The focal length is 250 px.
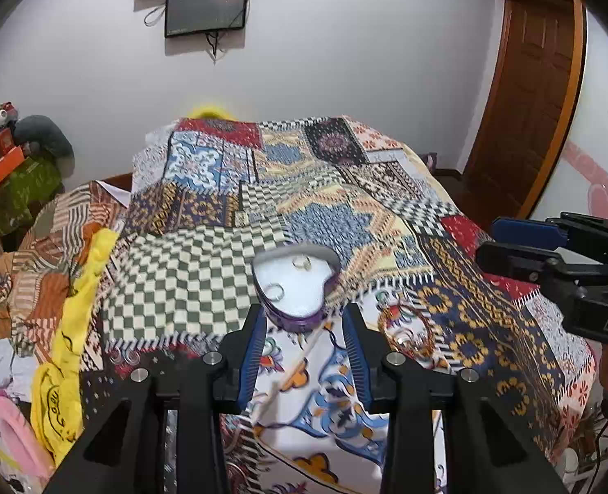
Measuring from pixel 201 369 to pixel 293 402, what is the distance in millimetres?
154

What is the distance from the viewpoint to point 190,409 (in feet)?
0.180

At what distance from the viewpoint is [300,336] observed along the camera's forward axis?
0.251 metres

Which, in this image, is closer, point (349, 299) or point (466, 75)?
point (349, 299)

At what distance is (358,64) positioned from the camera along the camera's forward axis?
1165 millimetres

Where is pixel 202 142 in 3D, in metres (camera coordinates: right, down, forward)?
(-0.237, -0.244, 0.520)

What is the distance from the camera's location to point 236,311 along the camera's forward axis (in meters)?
0.269

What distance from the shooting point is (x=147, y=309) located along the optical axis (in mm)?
247

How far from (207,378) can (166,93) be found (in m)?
1.434

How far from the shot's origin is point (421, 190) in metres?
0.578

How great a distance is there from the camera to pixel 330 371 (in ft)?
0.664

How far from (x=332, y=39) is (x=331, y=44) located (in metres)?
0.032

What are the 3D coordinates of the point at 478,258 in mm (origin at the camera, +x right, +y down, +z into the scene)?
(100, 6, 119)

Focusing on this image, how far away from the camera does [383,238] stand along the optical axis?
12.68 inches

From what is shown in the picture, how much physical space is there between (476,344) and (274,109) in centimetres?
142.1

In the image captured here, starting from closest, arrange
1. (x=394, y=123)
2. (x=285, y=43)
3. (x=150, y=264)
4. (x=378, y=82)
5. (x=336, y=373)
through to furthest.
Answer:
(x=336, y=373) → (x=150, y=264) → (x=285, y=43) → (x=378, y=82) → (x=394, y=123)

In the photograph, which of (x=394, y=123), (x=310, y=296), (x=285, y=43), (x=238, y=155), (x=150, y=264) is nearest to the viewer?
(x=310, y=296)

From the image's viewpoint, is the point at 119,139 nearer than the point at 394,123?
Yes

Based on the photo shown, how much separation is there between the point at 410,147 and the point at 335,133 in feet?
4.184

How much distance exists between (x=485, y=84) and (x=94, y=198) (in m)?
2.603

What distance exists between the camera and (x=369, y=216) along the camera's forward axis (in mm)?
363

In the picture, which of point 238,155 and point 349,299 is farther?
point 238,155

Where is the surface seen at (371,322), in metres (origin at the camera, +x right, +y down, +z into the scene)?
(0.064, 0.072, 0.226)
